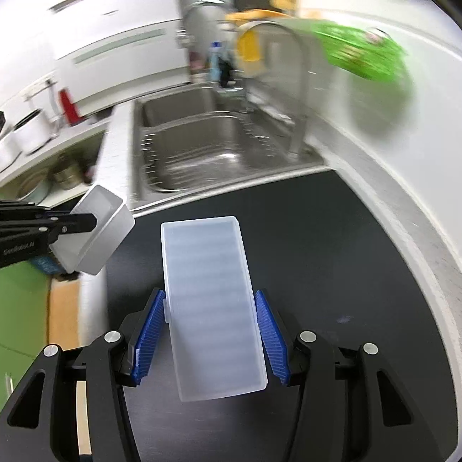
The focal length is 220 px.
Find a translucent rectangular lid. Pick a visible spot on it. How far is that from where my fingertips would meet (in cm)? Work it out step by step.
Where the fingertips would meet: pixel (211, 301), depth: about 12.9 cm
Translucent rectangular lid: pixel (211, 302), depth: about 11.6 cm
Ahead = object depth - fingertip depth = 11.6 - 12.9 = -1.3 cm
Right of the fingertips: about 0.0 cm
Down from the fingertips: about -0.3 cm
Straight-line distance = sqrt(ahead^2 + right^2 + down^2) = sqrt((-1.3)^2 + 0.0^2 + (-0.3)^2) = 1.3 cm
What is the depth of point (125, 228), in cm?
18.5
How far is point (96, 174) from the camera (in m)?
0.46
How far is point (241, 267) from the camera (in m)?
0.12
